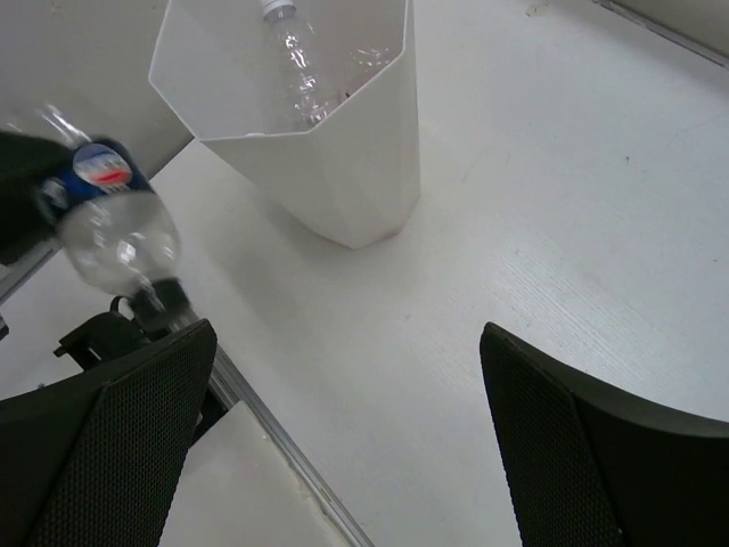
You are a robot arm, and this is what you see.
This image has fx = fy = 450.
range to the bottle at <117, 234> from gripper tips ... 178 mm
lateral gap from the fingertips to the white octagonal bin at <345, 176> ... left 12 mm
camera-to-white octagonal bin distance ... 381 mm
